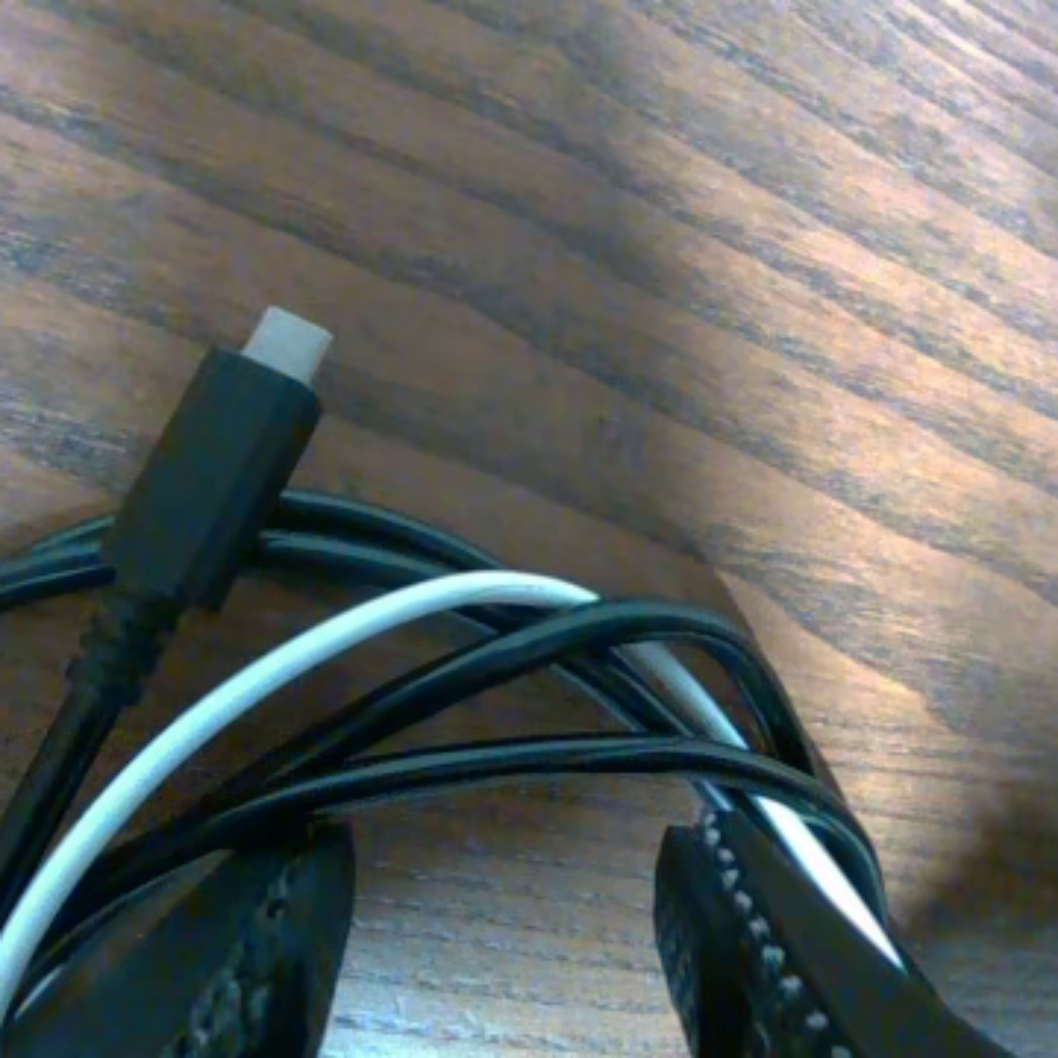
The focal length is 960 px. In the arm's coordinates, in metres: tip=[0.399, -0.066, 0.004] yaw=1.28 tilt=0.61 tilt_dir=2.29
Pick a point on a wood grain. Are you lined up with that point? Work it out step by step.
Wood grain: at (886, 318)
Where the gripper would land, going straight down: (458, 832)
Gap right in the image ~ 0.059 m
Gap up in the image ~ 0.065 m
Image right, in the arm's axes = (cos(yaw), sin(yaw)) = (cos(1.28), sin(1.28)) = (0.287, 0.958)
Image up, in the arm's axes = (-sin(yaw), cos(yaw)) = (-0.958, 0.287)
Move = gap right * image right + gap up * image up = 0.059 * (0.287, 0.958) + 0.065 * (-0.958, 0.287) = (-0.045, 0.075) m
New position = tip + move = (0.399, -0.066) + (-0.045, 0.075) = (0.354, 0.009) m
Distance to move = sqrt((-0.045)**2 + 0.075**2) = 0.087 m
Lined up (within 0.02 m)? 0.087 >= 0.02, so no
